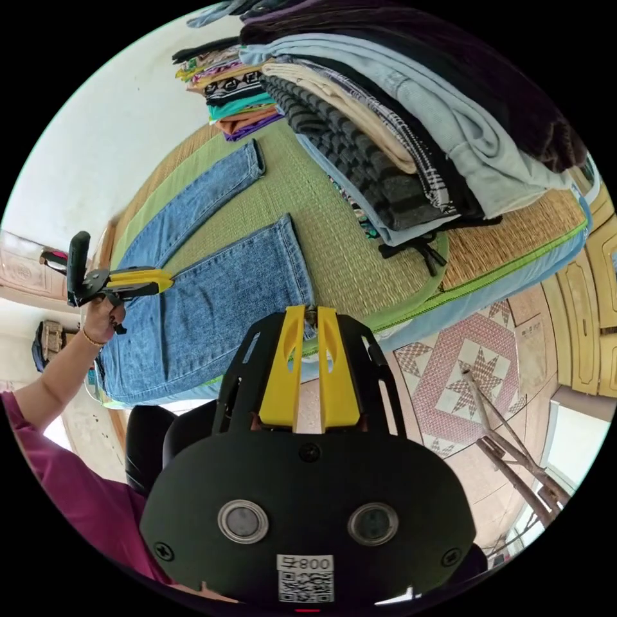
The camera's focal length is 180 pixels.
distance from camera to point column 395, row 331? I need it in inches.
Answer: It's 8.2 in away.
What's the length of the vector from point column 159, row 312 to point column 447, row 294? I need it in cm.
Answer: I get 51.0 cm.
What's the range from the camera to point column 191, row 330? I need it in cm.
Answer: Depth: 27.4 cm.
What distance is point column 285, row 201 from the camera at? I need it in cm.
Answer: Around 26.3 cm.
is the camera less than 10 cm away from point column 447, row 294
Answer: No.
